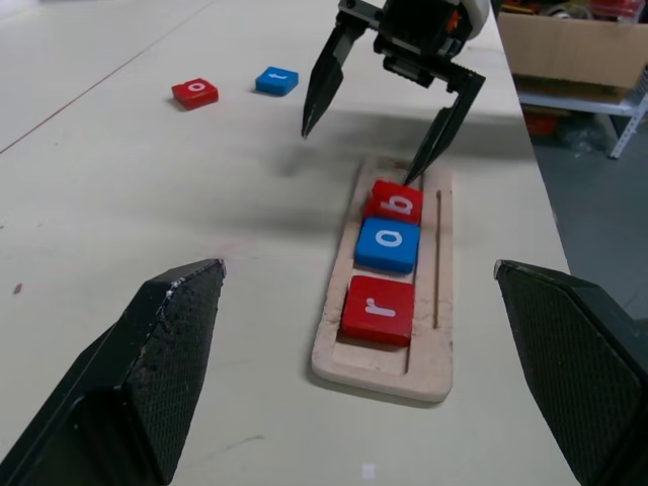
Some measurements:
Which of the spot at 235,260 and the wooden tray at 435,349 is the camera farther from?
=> spot at 235,260
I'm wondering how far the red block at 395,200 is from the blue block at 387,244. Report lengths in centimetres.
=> 4
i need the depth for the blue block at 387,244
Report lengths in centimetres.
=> 23
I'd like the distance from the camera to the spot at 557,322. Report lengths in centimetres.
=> 8
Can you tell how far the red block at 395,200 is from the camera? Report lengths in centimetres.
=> 25
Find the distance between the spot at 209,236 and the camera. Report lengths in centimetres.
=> 25
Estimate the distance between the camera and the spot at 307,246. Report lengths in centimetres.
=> 25
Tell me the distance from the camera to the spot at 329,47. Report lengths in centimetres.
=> 26
